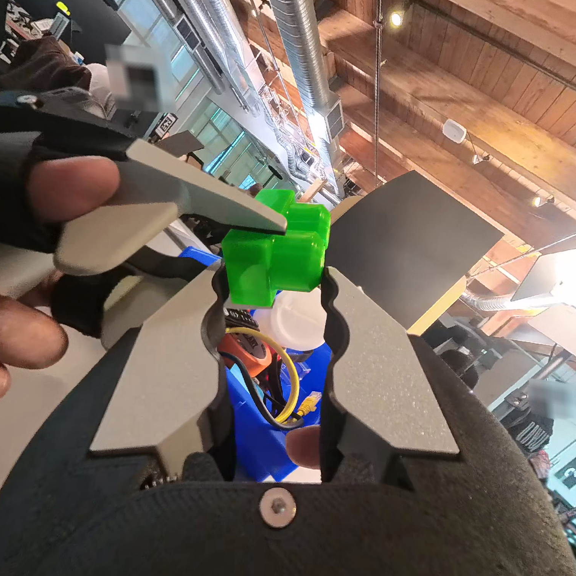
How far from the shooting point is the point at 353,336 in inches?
3.64

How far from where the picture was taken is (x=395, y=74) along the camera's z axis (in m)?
3.488

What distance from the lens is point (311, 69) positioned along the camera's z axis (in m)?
3.603

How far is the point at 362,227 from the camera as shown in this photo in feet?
2.394

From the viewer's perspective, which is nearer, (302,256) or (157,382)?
(157,382)

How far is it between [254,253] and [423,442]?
0.084 metres

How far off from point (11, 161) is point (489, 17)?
122.88 inches

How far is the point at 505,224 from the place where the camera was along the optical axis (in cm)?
411.5

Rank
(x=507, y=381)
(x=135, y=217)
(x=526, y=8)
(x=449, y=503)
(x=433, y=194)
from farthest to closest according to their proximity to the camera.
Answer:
(x=507, y=381)
(x=526, y=8)
(x=433, y=194)
(x=135, y=217)
(x=449, y=503)

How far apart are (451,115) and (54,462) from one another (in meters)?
4.091

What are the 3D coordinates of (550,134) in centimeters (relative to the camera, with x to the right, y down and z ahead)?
(248.4, -145.1, 303.6)

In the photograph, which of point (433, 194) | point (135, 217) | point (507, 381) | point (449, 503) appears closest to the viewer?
point (449, 503)

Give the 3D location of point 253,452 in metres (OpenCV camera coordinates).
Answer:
(-0.029, 0.134, 0.244)

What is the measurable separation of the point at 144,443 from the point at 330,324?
0.066 metres

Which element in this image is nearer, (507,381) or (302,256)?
(302,256)

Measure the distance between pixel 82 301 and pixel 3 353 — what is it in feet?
0.127

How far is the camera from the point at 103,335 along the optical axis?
0.438 ft

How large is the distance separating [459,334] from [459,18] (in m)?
2.863

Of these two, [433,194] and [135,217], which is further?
[433,194]

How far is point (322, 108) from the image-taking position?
13.888ft

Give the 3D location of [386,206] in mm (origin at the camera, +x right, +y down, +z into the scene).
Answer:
(235, -195, 753)

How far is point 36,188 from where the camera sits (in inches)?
3.66

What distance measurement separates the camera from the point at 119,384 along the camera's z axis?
7.2cm
